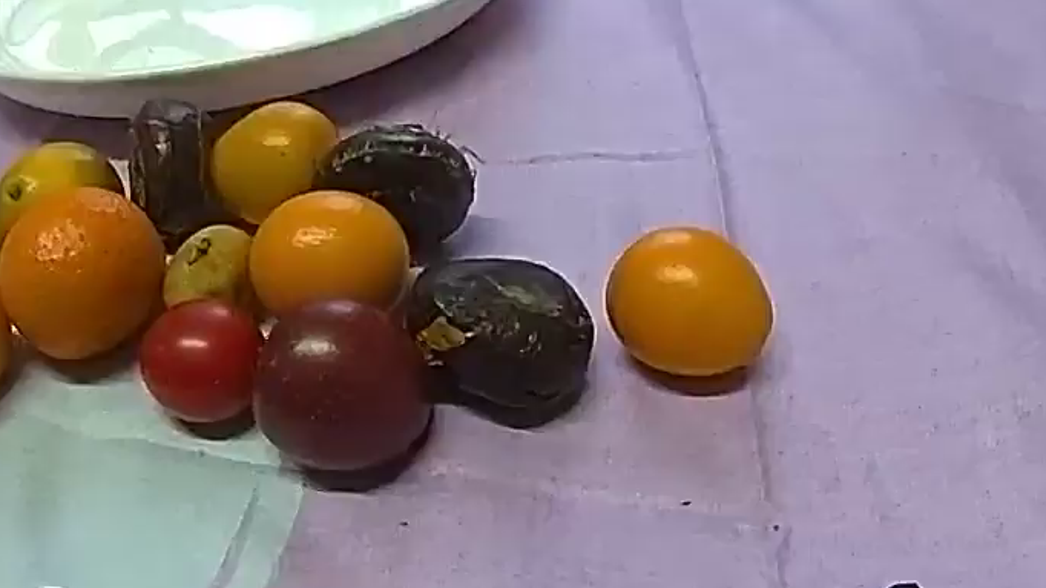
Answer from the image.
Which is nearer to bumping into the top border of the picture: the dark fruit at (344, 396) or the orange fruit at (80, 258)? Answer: the orange fruit
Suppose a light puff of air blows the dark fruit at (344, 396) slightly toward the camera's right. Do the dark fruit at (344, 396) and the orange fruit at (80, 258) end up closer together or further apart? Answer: further apart
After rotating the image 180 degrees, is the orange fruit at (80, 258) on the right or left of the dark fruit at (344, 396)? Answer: right
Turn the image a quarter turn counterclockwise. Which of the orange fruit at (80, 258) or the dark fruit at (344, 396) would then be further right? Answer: the dark fruit
